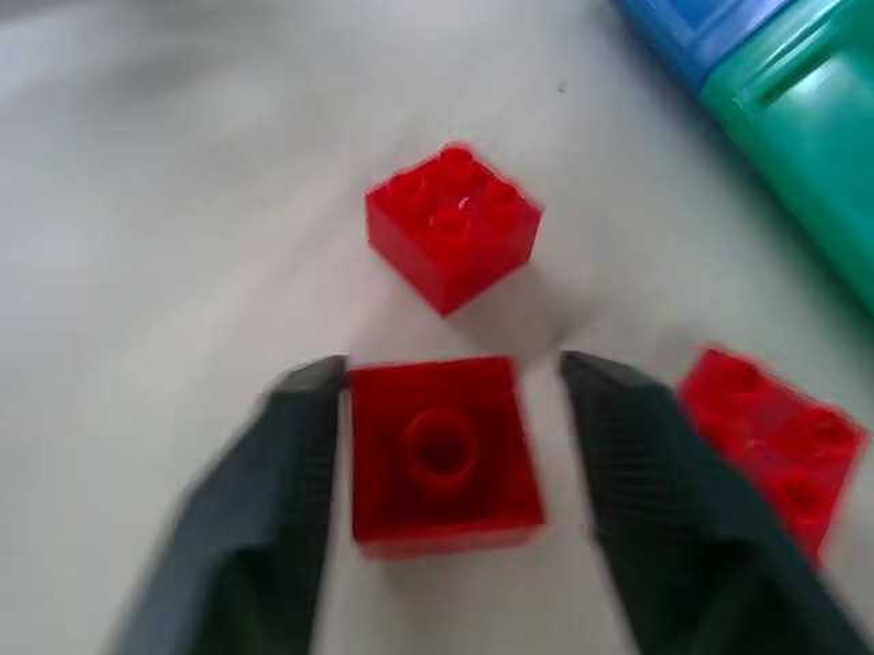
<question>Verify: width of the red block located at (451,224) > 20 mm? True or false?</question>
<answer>True.</answer>
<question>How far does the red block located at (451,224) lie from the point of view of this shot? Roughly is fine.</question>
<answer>13 cm.</answer>
